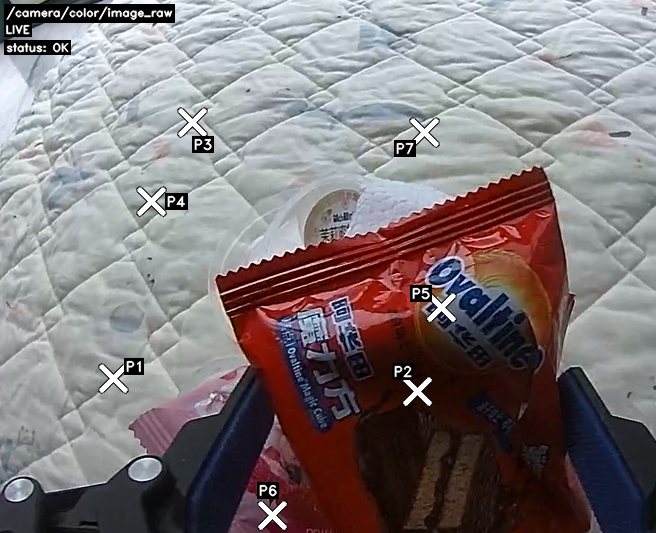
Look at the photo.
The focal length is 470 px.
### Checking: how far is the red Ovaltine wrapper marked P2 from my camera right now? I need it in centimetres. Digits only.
10.5

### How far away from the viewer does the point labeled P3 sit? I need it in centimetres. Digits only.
33.6

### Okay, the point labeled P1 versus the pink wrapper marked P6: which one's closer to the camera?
pink wrapper marked P6

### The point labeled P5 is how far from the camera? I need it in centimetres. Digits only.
10.5

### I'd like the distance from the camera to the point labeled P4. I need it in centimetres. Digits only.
30.3

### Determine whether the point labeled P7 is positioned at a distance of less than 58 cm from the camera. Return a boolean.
true

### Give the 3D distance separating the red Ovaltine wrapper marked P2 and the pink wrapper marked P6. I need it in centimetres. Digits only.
5.4

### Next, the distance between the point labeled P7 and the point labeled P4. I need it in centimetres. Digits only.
18.4

